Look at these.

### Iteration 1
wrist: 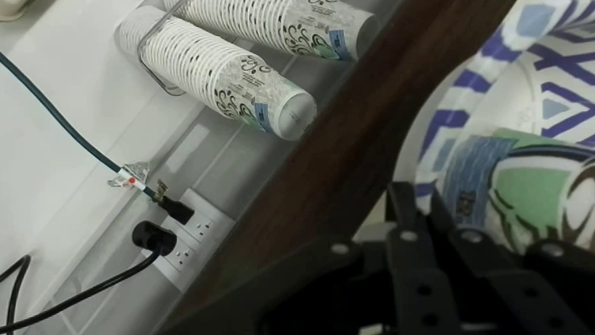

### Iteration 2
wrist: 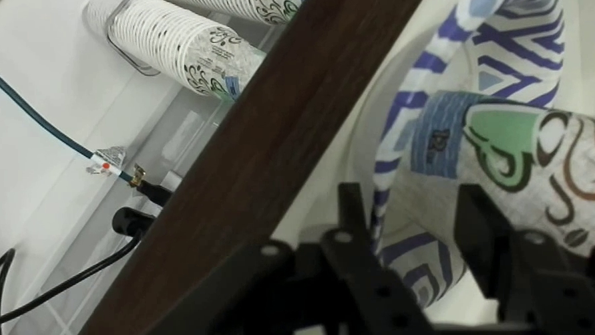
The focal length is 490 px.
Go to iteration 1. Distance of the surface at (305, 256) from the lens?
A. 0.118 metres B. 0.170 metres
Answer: A
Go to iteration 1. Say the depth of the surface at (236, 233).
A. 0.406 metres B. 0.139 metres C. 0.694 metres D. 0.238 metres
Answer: D
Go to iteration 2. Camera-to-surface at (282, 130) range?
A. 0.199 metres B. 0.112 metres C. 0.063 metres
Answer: A
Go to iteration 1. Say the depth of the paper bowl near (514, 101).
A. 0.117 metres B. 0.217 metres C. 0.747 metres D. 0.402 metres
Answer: B
